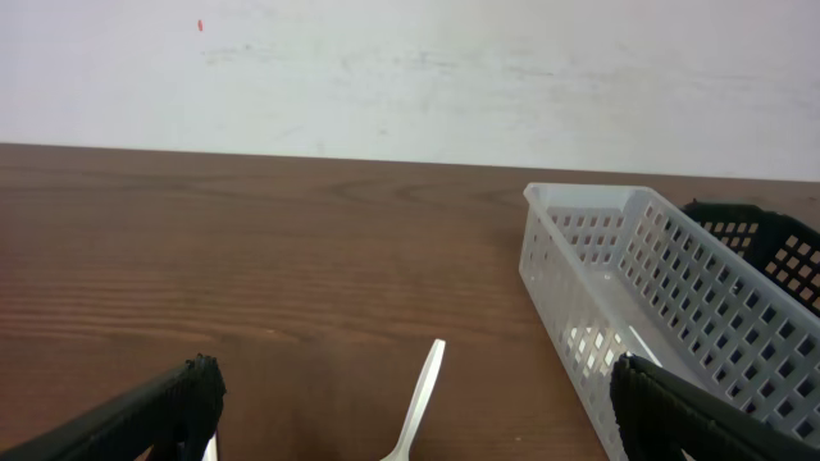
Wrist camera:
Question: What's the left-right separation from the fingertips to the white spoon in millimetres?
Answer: Left 3 mm

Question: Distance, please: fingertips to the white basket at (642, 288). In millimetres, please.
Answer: 360 mm

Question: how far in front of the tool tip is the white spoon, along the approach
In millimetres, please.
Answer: 110 mm

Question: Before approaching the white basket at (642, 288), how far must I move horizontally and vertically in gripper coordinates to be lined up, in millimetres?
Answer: Right 213 mm / down 145 mm

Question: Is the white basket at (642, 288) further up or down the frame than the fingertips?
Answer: Up

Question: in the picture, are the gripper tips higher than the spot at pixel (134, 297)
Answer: No

